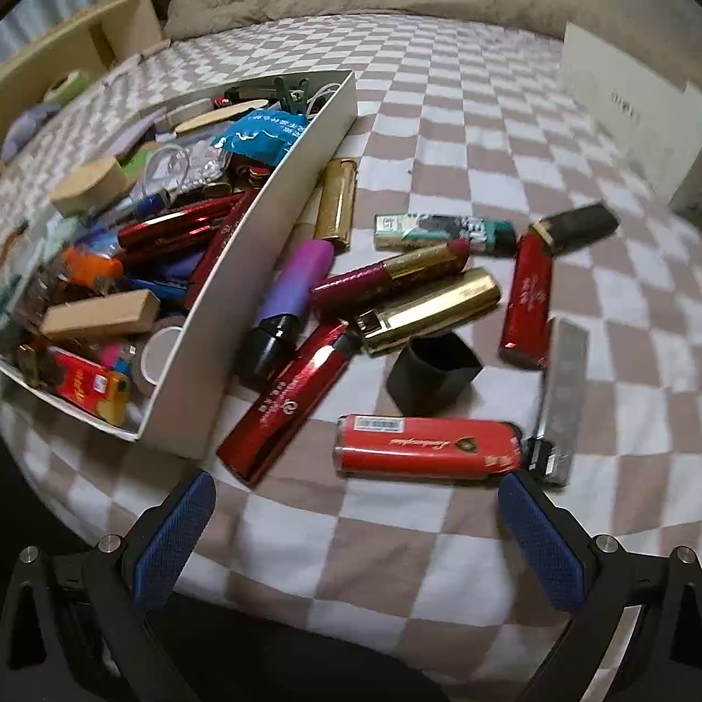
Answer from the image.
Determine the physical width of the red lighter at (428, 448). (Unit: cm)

Looks like 2.3cm.

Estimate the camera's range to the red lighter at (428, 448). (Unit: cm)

Its depth is about 11.8cm.

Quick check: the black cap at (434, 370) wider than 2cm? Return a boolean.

true

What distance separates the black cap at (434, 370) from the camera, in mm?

116mm or so.

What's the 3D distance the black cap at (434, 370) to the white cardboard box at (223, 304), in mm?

89mm

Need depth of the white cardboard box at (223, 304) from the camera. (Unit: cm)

Its depth is about 13.2cm.

